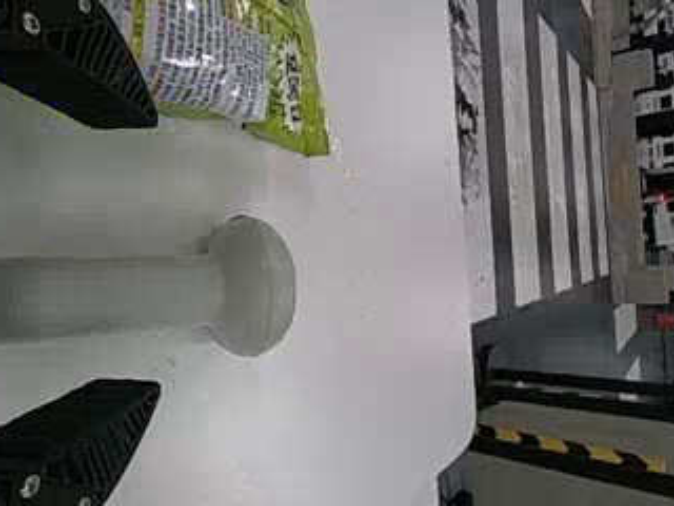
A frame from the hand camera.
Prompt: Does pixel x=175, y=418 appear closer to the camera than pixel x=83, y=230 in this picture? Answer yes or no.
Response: no

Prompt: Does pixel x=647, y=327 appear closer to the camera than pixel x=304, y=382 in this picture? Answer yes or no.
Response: no

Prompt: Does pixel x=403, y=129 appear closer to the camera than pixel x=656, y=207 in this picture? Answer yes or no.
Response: yes

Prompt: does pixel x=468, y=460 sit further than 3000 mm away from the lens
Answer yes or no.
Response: no

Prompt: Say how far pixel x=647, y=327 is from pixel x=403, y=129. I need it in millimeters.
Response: approx. 9712 mm

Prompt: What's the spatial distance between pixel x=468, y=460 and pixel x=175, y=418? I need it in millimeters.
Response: approx. 2286 mm

